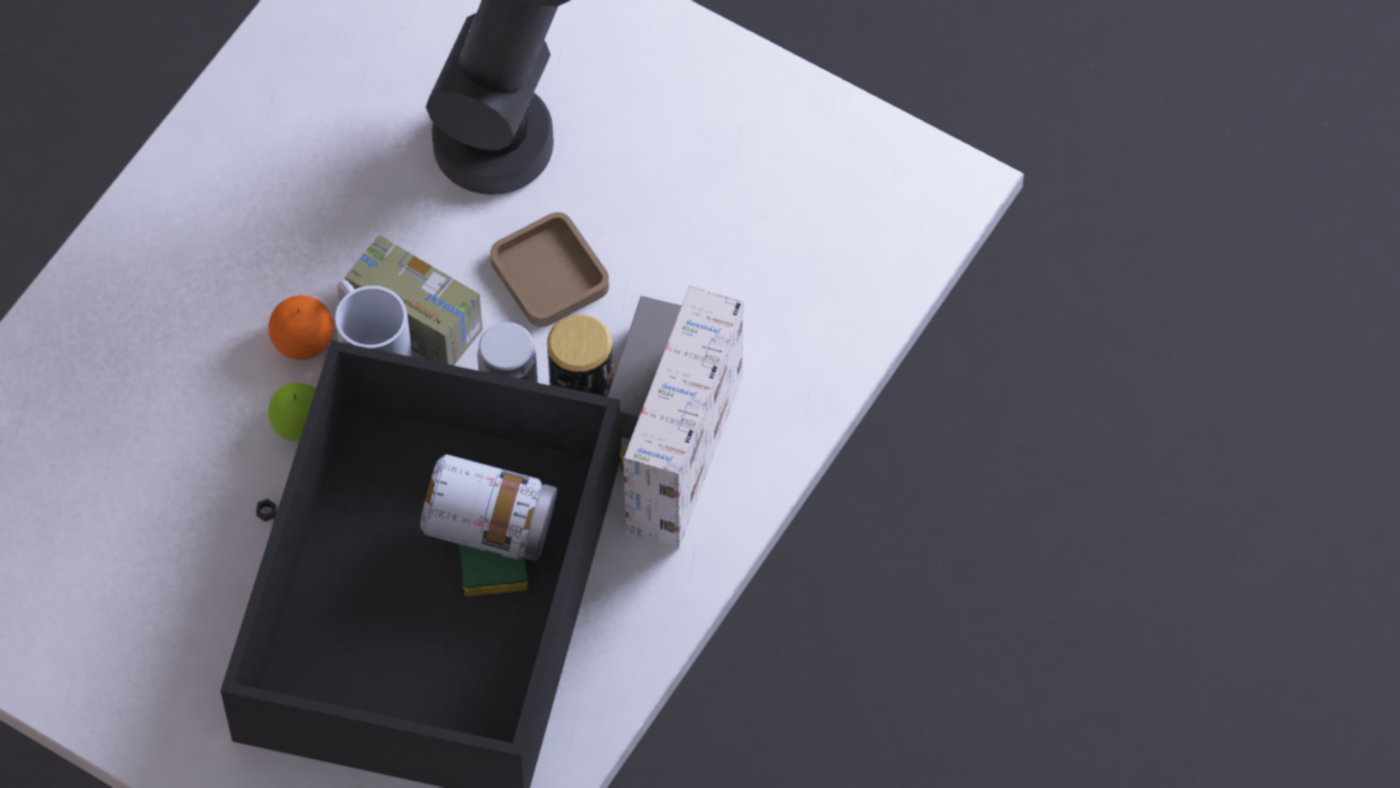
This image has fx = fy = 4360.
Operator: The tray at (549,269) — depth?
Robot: 458 cm
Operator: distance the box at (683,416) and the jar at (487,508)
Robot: 22 cm
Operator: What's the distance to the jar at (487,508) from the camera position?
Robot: 432 cm
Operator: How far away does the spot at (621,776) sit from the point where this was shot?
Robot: 529 cm
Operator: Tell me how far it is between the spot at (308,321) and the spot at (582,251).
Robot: 31 cm
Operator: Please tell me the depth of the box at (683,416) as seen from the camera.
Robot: 431 cm
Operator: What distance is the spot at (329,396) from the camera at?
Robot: 440 cm
